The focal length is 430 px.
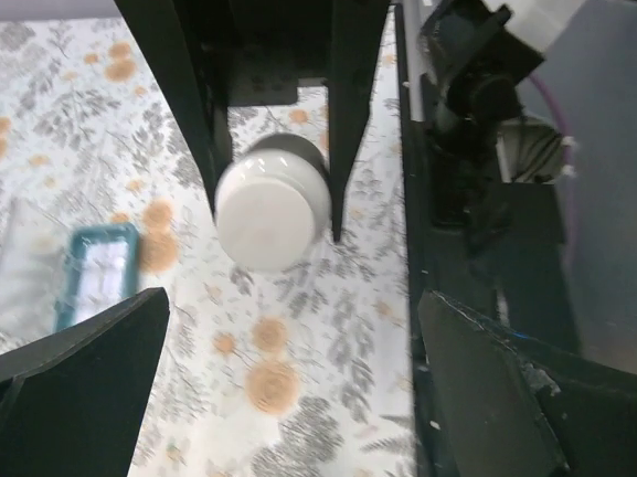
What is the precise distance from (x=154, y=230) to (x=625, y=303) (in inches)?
16.53

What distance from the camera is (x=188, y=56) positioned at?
0.550 feet

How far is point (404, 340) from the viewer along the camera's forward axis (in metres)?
0.352

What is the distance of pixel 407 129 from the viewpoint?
1.521 feet

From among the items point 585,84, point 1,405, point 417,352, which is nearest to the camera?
point 1,405

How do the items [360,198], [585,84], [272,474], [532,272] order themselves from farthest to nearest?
[585,84] → [360,198] → [532,272] → [272,474]

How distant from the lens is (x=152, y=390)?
34.0 centimetres

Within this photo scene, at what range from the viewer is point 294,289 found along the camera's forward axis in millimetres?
379

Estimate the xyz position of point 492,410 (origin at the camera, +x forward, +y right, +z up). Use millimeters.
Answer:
(96, 39, -38)

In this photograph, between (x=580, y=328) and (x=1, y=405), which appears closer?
(x=1, y=405)

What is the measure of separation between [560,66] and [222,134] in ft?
1.497

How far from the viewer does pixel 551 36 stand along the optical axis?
12.60 inches

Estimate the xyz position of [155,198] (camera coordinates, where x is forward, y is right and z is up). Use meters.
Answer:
(0.437, -0.167, 0.041)

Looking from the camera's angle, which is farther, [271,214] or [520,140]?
[520,140]

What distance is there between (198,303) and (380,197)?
19.7cm

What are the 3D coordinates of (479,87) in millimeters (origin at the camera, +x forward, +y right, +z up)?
(328, 119, 112)

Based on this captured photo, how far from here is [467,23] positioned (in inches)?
12.83

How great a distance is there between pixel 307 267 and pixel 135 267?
0.524 ft

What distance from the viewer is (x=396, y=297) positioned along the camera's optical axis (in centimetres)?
37.0

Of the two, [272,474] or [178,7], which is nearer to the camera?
[178,7]

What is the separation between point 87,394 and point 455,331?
0.092 metres

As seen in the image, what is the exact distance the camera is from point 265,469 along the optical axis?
0.308 metres

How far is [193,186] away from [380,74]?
0.824 feet
